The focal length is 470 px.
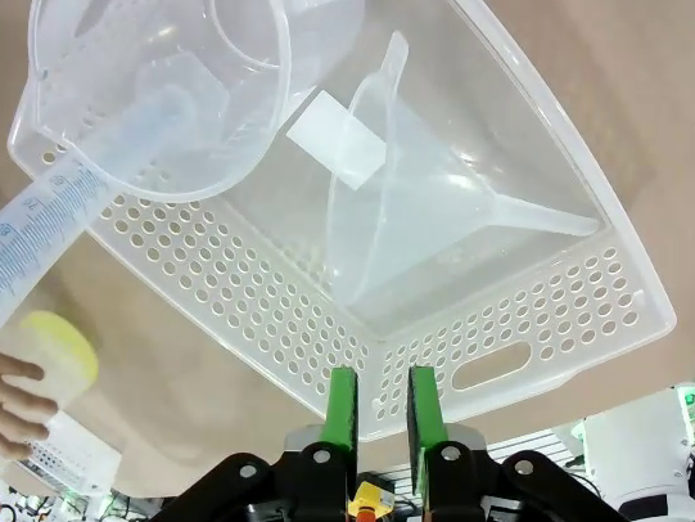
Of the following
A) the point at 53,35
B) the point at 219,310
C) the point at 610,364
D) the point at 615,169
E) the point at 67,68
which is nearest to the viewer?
the point at 53,35

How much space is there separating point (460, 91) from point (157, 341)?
0.35 metres

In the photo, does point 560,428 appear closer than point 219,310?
No

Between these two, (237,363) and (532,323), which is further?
(237,363)

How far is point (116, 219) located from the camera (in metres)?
0.23

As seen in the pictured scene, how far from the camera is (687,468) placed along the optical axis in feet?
1.25

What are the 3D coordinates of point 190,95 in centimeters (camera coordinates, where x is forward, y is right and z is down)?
(24.6, -9.0, -9.5)

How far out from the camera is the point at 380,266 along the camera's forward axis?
300mm

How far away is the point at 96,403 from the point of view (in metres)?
0.56

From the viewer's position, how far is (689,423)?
42.3 cm

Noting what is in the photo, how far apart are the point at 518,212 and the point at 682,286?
13.1cm

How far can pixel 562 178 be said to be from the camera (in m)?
0.23

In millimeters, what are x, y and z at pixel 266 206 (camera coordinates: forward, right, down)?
(291, -51, -35)

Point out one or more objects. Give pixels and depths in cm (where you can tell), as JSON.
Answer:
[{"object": "clear beaker", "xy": [162, 73]}, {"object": "funnel", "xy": [405, 215], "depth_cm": 27.1}]

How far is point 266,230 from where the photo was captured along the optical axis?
11.89 inches

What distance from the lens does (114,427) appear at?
603 mm

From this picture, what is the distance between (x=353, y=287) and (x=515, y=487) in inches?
9.17

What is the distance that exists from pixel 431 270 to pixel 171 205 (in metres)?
0.17
